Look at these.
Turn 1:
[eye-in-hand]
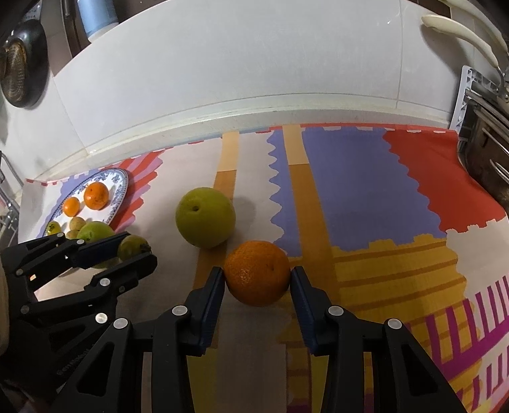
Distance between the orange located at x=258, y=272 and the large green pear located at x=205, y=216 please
Around 6.2 cm.
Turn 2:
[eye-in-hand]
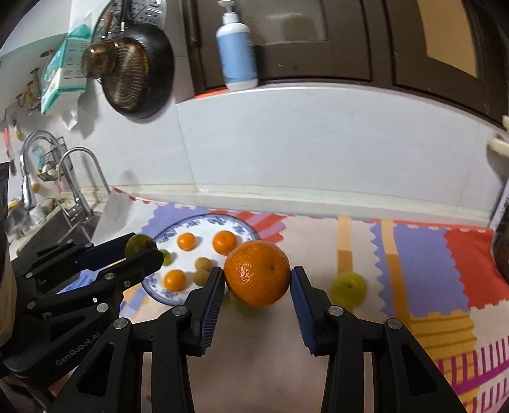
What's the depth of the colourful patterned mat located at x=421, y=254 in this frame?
Around 26.4 cm.
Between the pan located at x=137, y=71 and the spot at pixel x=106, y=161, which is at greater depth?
The spot at pixel x=106, y=161.
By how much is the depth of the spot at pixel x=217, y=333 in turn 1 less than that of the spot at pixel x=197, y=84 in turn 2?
26.0 cm.
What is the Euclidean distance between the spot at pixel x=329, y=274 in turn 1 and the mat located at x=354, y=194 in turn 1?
Around 9.4 cm.
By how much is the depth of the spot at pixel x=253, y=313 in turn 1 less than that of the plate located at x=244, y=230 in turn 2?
24.2 cm.
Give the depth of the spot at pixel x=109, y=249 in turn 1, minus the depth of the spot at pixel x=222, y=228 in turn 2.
-26.1 cm.
